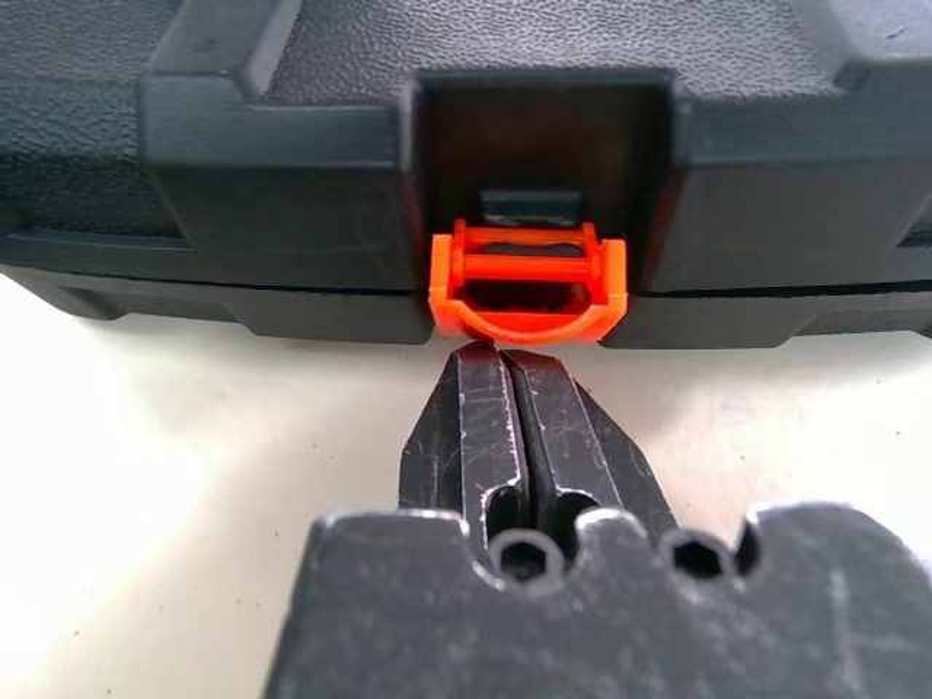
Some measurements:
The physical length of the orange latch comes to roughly 1 inch.
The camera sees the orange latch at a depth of 3 inches.
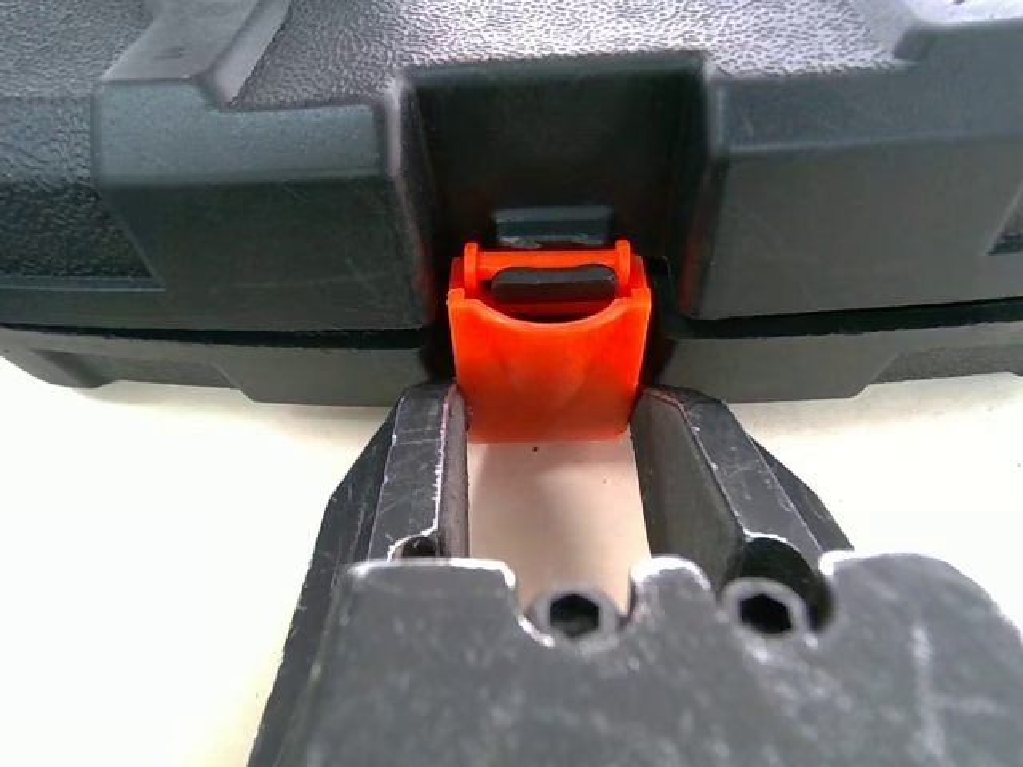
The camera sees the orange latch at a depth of 3 inches.
